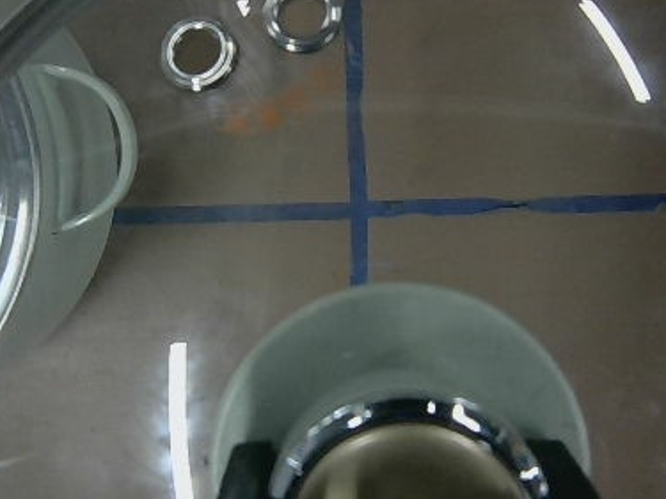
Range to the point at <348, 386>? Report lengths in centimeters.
Depth: 14.9 centimeters.
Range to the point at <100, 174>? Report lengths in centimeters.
Depth: 37.9 centimeters.
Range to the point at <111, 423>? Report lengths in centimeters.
Depth: 49.0 centimeters.
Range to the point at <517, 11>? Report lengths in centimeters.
Depth: 42.9 centimeters.
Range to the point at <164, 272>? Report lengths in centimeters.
Depth: 47.7 centimeters.
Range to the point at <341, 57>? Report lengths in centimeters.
Depth: 44.7 centimeters.
